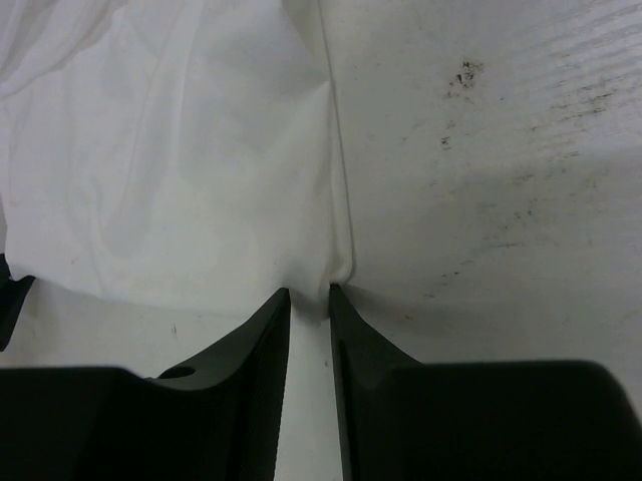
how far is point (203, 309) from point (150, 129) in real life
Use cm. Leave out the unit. 9.5
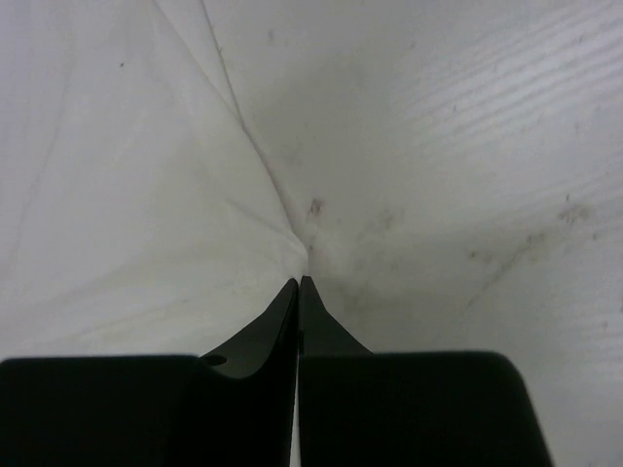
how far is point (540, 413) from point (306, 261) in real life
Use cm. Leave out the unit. 11.0
